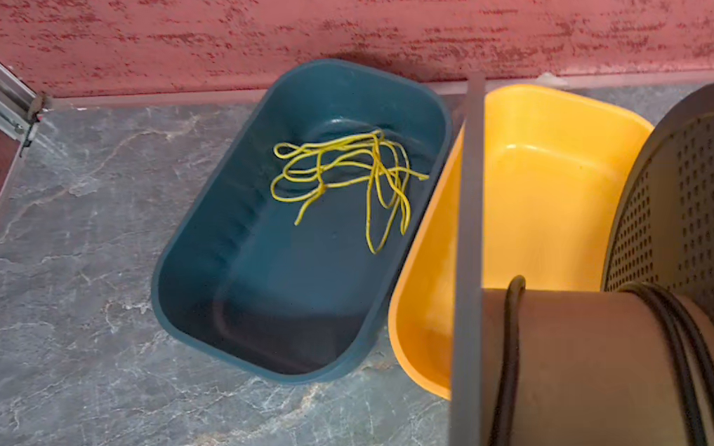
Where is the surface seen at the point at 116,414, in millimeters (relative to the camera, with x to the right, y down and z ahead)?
(-176, 138, 410)

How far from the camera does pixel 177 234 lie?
1.272 feet

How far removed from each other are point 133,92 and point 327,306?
0.332 m

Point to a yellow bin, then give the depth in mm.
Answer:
(549,171), 404 mm

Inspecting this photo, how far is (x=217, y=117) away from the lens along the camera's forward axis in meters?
0.522

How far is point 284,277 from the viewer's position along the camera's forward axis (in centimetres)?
41.9

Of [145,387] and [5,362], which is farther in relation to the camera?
[5,362]

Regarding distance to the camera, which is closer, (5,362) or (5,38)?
(5,362)

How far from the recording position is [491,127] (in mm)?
399

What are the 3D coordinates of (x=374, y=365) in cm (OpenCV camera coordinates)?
(1.6, 10.5, 37.5)

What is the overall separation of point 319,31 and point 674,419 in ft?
1.465

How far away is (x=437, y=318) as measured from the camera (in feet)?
1.221

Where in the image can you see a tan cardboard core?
(599, 441)

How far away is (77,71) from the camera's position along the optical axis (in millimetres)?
574

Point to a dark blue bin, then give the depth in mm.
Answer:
(248, 289), 423 mm

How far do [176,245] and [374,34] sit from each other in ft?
0.811

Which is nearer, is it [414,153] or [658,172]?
[658,172]

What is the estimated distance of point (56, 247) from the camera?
1.623ft

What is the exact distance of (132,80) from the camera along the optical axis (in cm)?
57.1

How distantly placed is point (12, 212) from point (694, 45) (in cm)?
66.4
